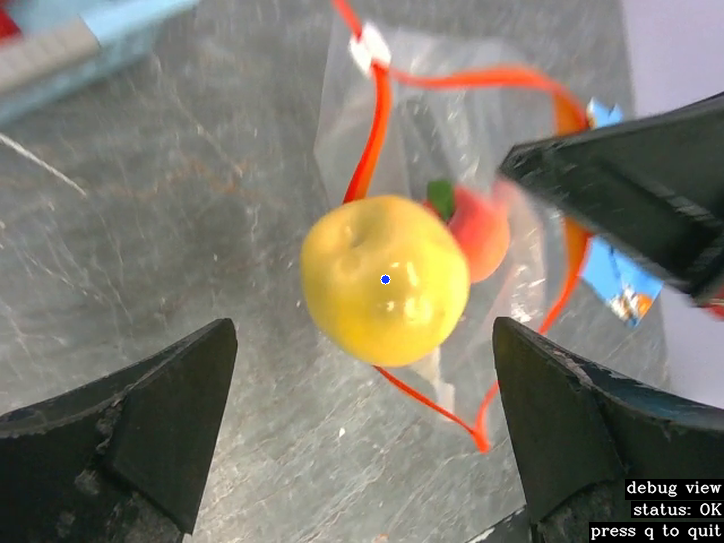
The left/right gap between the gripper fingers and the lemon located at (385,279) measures 0.9 cm right.
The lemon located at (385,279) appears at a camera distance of 16.8 cm.
